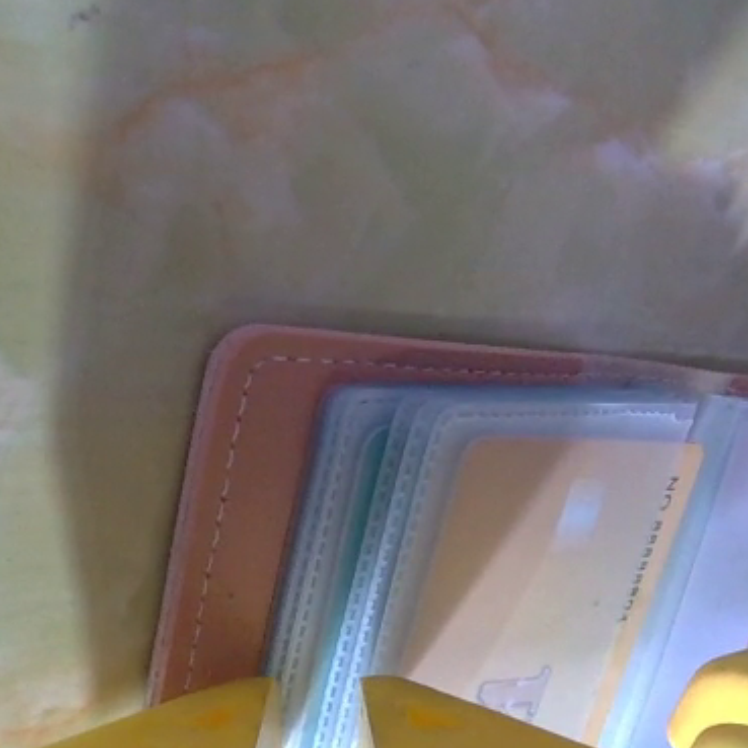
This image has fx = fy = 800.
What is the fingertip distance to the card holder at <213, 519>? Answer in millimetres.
25 millimeters.
